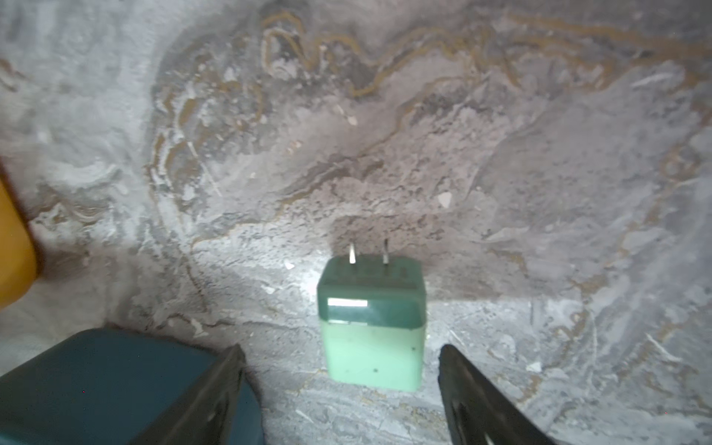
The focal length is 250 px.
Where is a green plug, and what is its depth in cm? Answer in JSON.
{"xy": [372, 288], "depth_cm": 9.3}
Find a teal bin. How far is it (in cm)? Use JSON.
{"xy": [95, 388], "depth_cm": 12.5}
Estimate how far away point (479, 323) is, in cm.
11.3
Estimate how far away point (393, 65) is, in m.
0.088
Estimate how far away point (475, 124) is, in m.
0.089
